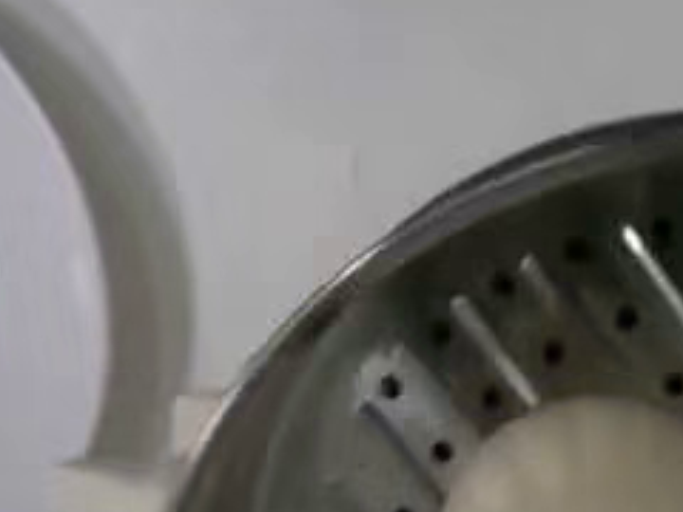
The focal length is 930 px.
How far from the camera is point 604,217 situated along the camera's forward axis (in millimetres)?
262

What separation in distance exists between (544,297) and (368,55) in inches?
6.94

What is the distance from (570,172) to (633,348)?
9.2 centimetres

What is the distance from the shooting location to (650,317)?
26.5cm

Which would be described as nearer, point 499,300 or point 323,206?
point 499,300

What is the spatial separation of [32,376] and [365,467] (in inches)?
8.54

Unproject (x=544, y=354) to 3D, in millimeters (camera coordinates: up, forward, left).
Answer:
(-29, 275, -61)

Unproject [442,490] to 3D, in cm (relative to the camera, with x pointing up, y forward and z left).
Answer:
(-7.3, 28.7, -3.1)

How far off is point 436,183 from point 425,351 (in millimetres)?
144

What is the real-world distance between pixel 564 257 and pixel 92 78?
0.251 m

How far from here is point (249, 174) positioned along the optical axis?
0.430 meters

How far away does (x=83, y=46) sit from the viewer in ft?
1.437

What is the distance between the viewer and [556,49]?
1.287 ft

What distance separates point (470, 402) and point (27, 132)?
242mm

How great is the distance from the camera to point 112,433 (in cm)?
45.7

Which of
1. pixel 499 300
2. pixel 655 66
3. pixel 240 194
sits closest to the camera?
pixel 499 300

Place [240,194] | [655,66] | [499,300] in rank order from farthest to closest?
[240,194], [655,66], [499,300]

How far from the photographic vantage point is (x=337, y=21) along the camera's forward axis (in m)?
0.412

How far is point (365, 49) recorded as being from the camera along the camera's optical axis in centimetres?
41.1

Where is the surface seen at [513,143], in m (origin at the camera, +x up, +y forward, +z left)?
(0.048, 0.402, -0.074)

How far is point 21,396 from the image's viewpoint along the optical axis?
1.508 ft

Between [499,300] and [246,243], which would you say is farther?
[246,243]

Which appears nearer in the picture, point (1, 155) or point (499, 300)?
point (499, 300)
